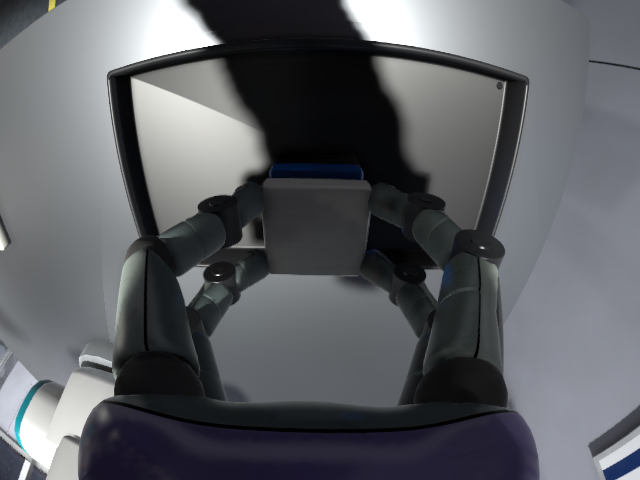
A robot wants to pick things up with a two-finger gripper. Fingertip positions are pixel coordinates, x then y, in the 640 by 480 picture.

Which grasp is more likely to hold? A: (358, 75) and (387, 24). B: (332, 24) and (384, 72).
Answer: A

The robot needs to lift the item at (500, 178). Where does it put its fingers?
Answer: [[317, 25], [317, 67]]

